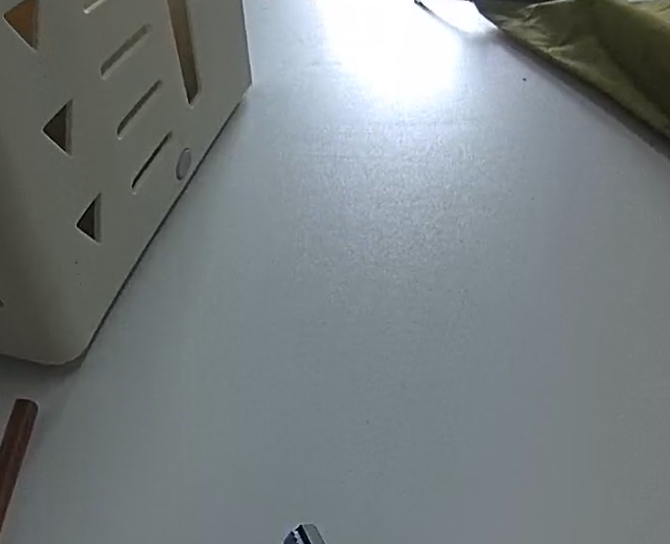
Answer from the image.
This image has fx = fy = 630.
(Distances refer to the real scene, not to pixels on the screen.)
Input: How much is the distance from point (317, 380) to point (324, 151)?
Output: Roughly 13.0 cm.
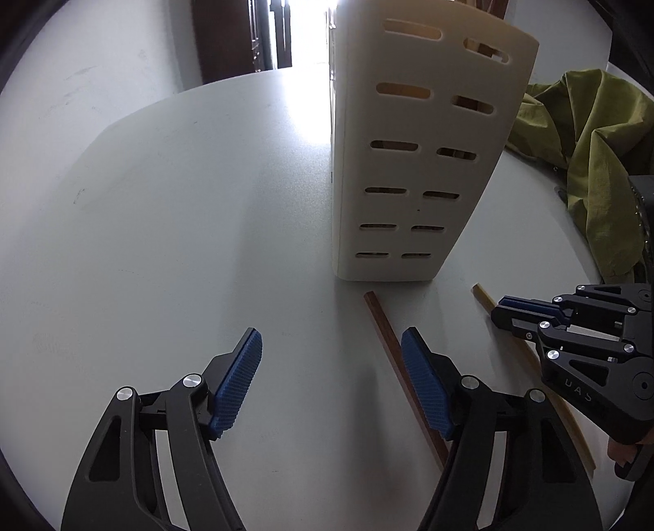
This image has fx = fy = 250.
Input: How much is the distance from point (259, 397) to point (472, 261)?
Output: Roughly 18.9 cm.
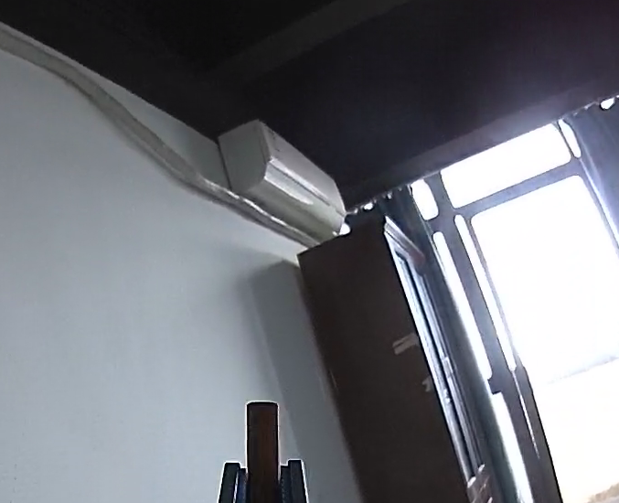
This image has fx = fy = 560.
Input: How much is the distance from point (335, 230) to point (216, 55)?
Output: Roughly 107.9 cm.
